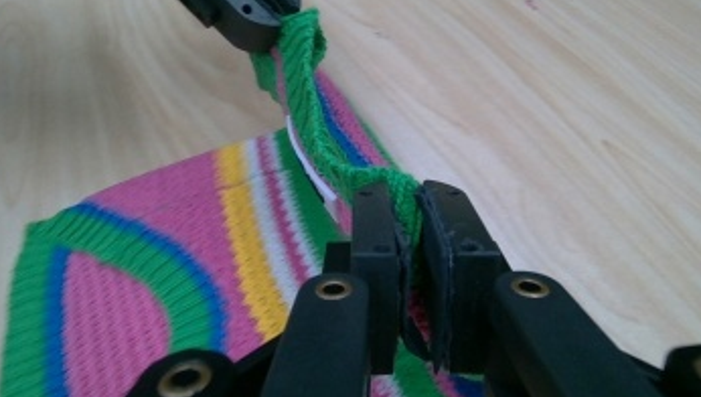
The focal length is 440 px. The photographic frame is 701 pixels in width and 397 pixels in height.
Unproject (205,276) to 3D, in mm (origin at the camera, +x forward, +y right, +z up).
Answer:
(197, -63, -34)

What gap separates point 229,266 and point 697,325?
0.20 metres

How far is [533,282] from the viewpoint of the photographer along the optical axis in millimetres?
69

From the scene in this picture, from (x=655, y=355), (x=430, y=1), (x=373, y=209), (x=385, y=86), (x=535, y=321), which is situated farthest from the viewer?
(x=430, y=1)

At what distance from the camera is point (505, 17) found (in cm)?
30.5

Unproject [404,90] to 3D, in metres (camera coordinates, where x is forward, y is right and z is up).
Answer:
(0.265, 0.033, 0.066)

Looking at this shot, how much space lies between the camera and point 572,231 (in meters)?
0.20

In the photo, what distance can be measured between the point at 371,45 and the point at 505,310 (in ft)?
0.84

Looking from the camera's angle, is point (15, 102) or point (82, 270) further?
point (15, 102)

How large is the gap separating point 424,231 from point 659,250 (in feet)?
0.54

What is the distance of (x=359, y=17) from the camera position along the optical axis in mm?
310

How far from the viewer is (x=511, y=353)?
62mm

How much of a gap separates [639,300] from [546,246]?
0.04 meters

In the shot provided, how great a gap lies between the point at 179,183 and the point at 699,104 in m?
0.30

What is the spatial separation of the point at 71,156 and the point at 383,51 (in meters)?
0.19

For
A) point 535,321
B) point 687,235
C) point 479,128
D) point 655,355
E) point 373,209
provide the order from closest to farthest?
1. point 535,321
2. point 373,209
3. point 655,355
4. point 687,235
5. point 479,128

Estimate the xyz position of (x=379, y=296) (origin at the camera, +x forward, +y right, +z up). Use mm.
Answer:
(76, 5, -17)

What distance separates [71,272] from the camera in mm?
203

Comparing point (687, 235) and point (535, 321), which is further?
point (687, 235)

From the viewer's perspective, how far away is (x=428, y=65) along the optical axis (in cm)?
27.6

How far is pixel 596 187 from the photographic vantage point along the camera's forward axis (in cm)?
21.9

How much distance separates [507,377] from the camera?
0.07m
